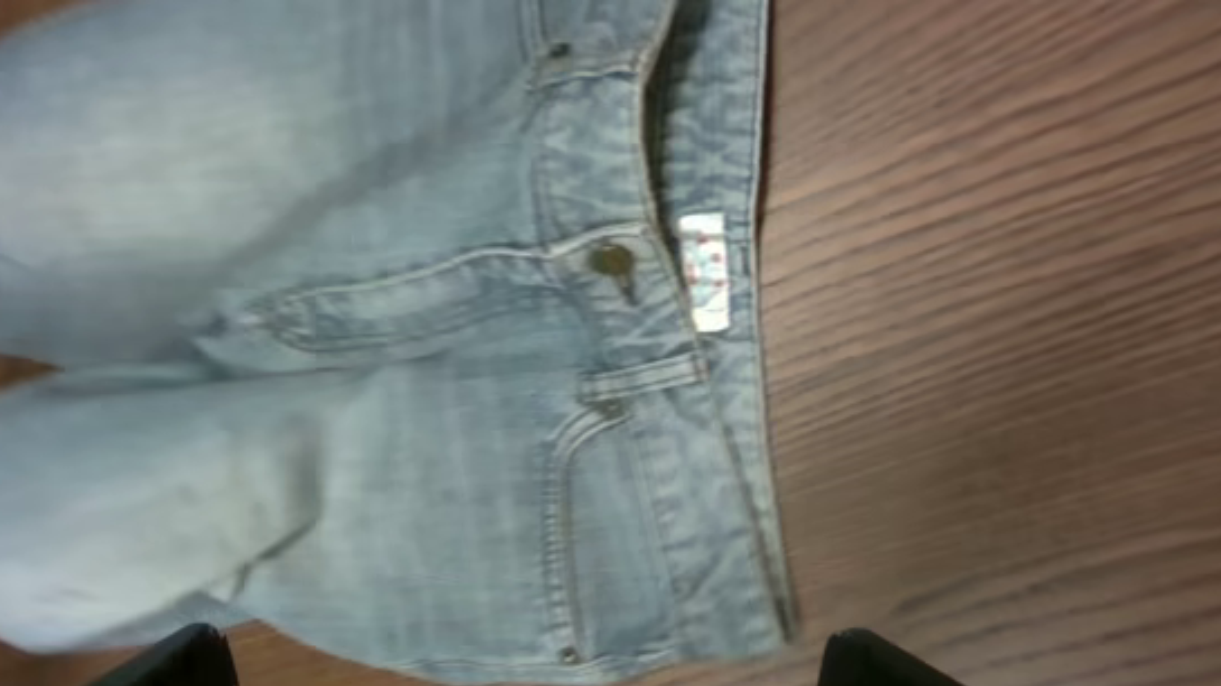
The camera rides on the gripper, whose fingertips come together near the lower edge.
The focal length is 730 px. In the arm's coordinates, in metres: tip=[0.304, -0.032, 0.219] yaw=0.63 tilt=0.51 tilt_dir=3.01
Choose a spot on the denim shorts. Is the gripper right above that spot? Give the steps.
Denim shorts: at (355, 225)
Spot straight below the gripper: (732, 444)
Gap right in the picture ≈ -0.182 m
Gap up in the picture ≈ 0.099 m
Picture right, in the arm's axes = (cos(yaw), sin(yaw)) = (cos(0.63), sin(0.63)) = (0.808, 0.589)
Picture up, in the arm's axes = (-sin(yaw), cos(yaw)) = (-0.589, 0.808)
Move = gap right * picture right + gap up * picture up = -0.182 * (0.808, 0.589) + 0.099 * (-0.589, 0.808) = (-0.205, -0.027) m
Target = tip + move = (0.304, -0.032) + (-0.205, -0.027) = (0.099, -0.059) m
Length of the move = sqrt((-0.205)^2 + (-0.027)^2) = 0.207 m
Lined up (within 0.02 m)? 0.207 >= 0.02, so no
